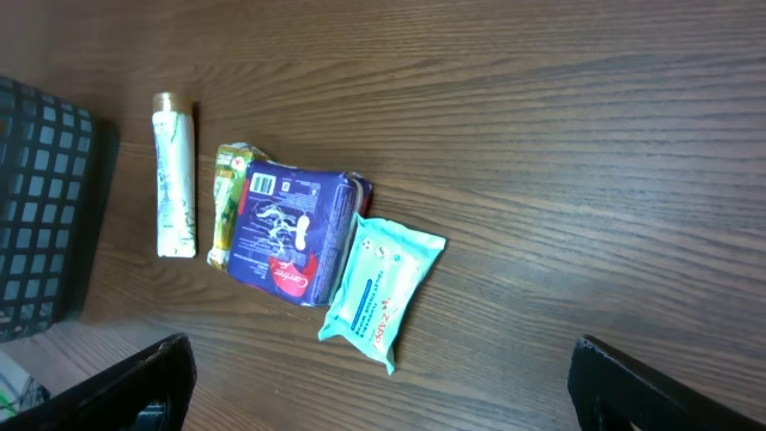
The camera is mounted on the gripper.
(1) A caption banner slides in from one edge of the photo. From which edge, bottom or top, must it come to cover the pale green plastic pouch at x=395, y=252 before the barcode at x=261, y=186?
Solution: bottom
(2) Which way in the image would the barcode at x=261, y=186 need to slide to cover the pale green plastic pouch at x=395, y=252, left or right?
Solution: right
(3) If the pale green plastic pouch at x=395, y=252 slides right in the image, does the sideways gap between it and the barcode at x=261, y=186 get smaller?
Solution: no
